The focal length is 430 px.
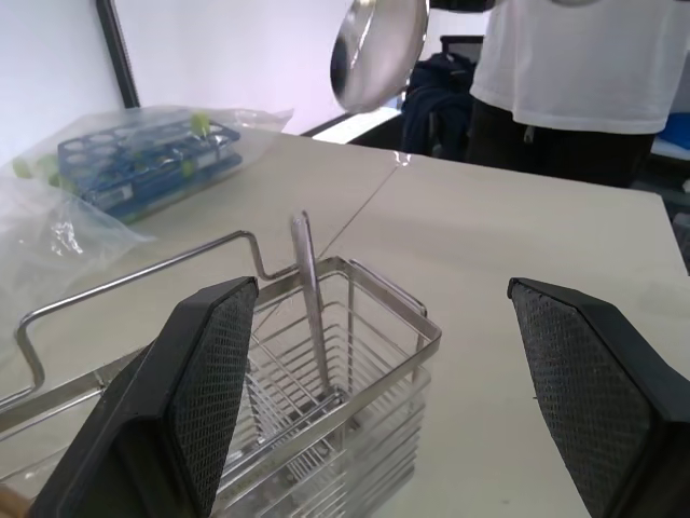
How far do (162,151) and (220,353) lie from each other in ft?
1.898

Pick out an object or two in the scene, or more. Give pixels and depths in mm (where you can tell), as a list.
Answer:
- slim metal utensil handle (311, 297)
- white shirt (582, 65): 709 mm

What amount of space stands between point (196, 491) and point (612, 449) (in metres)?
0.065

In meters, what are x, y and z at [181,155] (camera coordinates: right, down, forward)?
(-0.227, -0.147, 0.593)

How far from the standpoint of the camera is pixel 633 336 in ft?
0.227

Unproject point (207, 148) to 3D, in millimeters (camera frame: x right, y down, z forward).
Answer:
(-202, -166, 628)

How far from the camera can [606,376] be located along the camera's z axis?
67 millimetres

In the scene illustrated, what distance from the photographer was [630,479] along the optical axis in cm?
6.2

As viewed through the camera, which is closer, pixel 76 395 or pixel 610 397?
pixel 610 397

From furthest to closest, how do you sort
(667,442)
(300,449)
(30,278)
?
(30,278) → (300,449) → (667,442)

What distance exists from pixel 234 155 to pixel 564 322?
657mm

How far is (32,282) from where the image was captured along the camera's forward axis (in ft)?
1.385

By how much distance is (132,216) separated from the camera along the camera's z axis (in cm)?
55.7

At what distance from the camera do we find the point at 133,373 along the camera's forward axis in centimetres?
6.4

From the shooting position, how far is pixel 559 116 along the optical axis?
29.92 inches

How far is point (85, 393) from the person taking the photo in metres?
0.192

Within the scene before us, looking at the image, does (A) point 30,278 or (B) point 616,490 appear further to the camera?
(A) point 30,278

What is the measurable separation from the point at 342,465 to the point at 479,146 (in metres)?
0.787
